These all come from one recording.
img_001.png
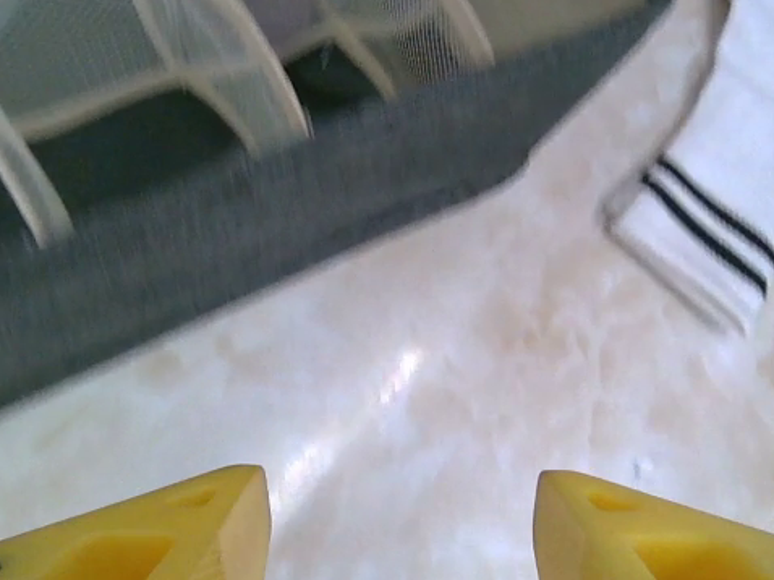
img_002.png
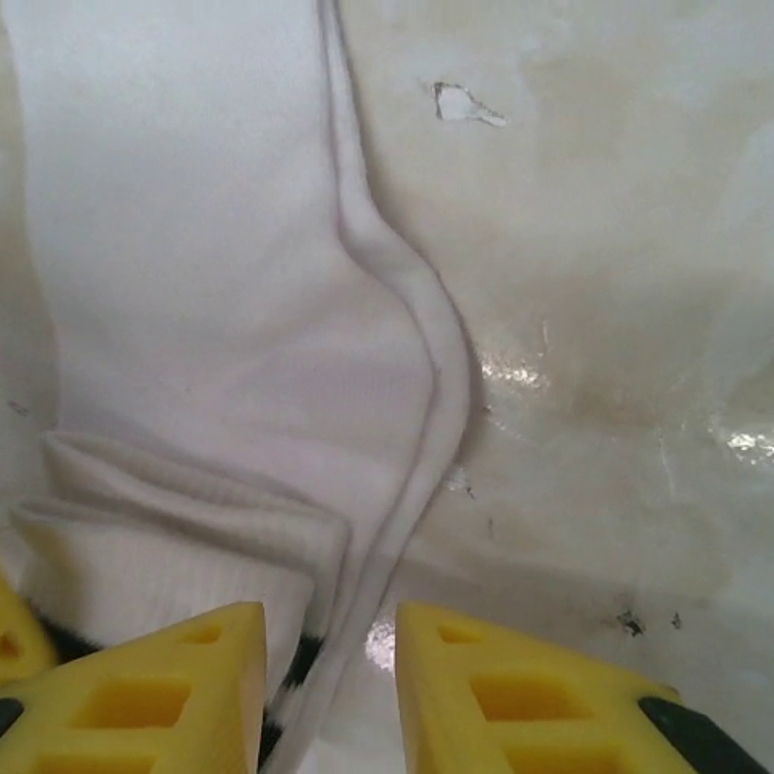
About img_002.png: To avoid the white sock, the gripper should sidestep right.
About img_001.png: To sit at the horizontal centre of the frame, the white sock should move left.
